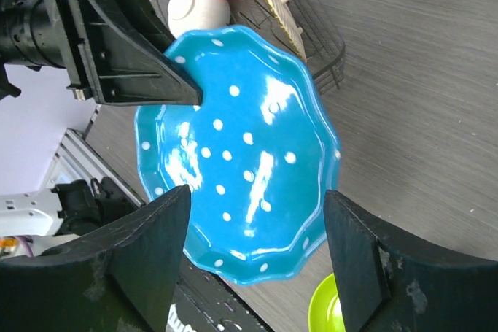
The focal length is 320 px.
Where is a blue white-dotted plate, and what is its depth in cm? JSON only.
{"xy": [247, 146], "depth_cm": 23.9}
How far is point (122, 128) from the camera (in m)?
0.693
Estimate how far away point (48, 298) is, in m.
0.053
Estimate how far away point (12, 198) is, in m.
0.470
